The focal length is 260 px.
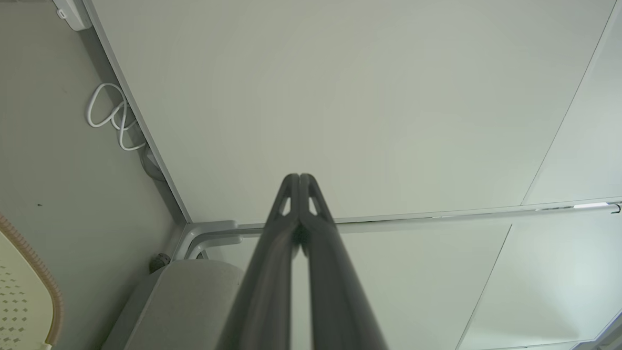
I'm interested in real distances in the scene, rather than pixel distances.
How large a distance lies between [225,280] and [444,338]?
1407 mm

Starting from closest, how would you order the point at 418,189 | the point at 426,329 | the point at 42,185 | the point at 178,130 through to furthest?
the point at 42,185, the point at 178,130, the point at 418,189, the point at 426,329

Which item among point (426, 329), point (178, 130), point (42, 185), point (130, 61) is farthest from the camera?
point (426, 329)

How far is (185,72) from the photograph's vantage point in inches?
24.46

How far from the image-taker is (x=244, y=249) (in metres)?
1.030

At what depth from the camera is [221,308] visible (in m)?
0.597

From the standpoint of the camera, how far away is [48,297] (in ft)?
1.149

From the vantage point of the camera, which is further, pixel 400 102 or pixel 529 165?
pixel 529 165

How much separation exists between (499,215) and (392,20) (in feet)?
2.471

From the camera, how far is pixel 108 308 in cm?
63.0

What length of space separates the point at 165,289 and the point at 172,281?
0.93 inches

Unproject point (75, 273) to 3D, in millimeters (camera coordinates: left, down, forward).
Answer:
(524, 221, 549)

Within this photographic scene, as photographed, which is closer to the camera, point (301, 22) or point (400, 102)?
point (301, 22)

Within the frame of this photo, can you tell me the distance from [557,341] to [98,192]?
228.1 centimetres

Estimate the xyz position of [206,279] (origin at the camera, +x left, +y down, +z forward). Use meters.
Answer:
(0.267, 0.268, 0.660)

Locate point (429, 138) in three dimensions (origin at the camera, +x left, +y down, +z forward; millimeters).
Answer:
(-345, -106, 743)

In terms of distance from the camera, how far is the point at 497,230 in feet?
3.086

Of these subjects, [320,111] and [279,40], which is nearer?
[279,40]

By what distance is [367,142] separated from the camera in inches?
29.48

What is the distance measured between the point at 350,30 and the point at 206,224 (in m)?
0.791

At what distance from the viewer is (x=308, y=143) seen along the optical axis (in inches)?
29.45

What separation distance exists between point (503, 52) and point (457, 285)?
96.8cm

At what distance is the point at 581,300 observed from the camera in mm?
1204
